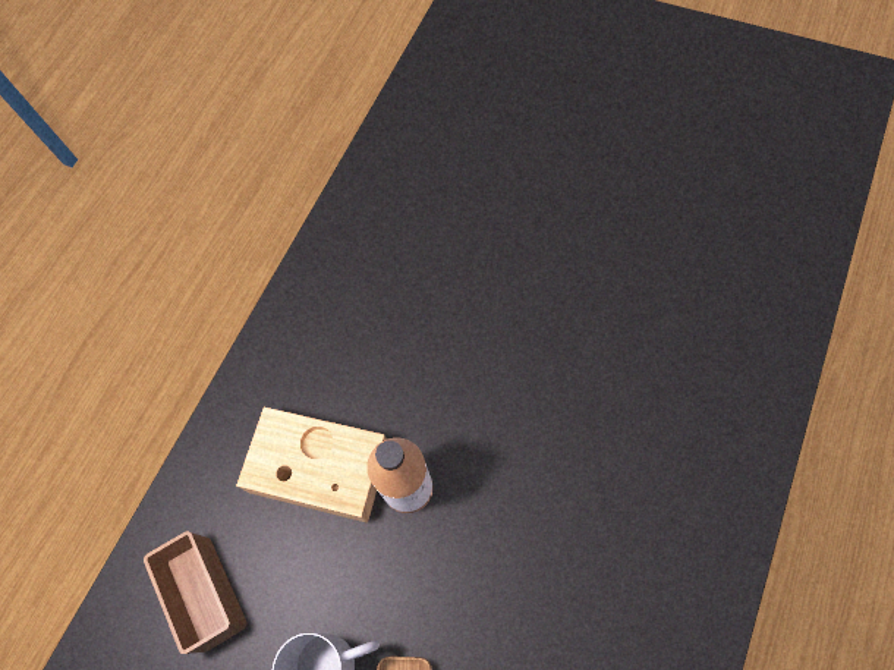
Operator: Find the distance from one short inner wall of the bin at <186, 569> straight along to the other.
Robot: Roughly 122 millimetres.
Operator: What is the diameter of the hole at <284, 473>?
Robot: Roughly 21 millimetres.
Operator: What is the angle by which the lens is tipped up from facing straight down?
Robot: Roughly 23°.
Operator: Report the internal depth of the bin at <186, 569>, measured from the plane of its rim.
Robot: Roughly 61 millimetres.
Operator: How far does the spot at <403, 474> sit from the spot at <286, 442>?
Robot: Roughly 213 millimetres.
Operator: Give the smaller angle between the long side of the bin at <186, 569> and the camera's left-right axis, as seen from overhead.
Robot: Roughly 59°.
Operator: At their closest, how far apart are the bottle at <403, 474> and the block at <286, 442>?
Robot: Roughly 6 millimetres.
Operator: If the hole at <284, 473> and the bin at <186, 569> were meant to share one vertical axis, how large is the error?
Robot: Roughly 179 millimetres.
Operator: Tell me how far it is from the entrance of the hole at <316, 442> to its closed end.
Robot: Roughly 15 millimetres.
